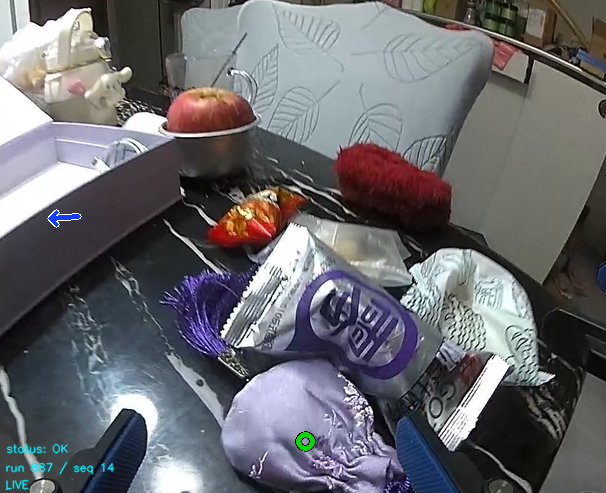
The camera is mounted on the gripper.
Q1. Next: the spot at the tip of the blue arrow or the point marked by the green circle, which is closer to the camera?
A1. The point marked by the green circle

